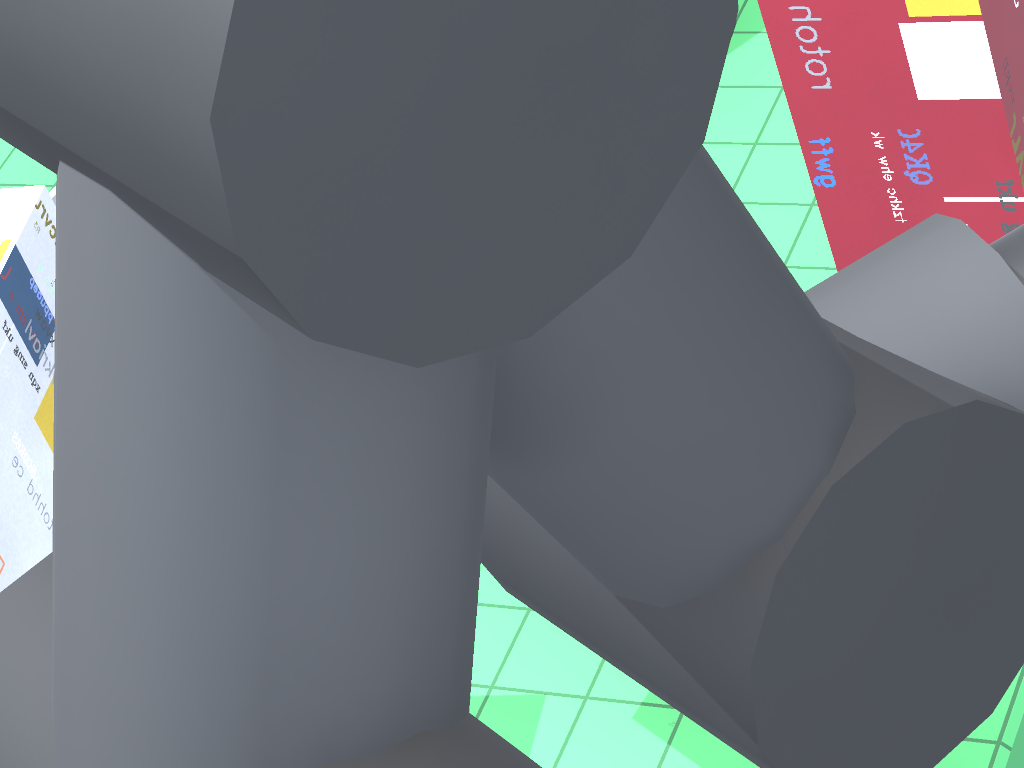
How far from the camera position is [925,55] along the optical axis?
2.372 feet

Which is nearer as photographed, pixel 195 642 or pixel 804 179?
pixel 195 642

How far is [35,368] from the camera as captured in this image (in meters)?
0.636

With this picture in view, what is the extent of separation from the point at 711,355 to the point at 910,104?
20.4 centimetres

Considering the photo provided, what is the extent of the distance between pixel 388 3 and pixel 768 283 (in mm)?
172

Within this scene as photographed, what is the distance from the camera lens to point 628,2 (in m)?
0.443

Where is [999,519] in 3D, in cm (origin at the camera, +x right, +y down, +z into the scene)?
(10.5, 2.9, 64.8)

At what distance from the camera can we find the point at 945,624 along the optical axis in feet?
2.134

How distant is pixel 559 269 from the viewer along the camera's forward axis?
455 mm

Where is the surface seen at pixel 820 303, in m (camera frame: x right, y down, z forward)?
(0.068, -0.018, 0.665)

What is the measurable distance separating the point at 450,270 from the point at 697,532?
16.7cm

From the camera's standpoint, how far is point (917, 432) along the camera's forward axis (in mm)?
619

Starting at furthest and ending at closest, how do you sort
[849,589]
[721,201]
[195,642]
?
[849,589] > [721,201] > [195,642]

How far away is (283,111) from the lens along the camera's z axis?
1.349 feet

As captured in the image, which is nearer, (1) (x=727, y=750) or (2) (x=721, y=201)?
(2) (x=721, y=201)

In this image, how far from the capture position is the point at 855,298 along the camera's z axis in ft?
2.171

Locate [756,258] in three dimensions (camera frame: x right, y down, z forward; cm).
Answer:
(4.6, -2.4, 56.6)

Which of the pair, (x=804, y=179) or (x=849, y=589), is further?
(x=804, y=179)

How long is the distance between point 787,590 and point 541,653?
0.165 meters

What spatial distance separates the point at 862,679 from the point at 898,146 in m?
0.163

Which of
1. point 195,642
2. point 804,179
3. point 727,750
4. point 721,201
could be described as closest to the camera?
point 195,642

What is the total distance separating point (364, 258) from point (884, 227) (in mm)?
357

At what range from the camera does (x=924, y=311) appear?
0.653 metres
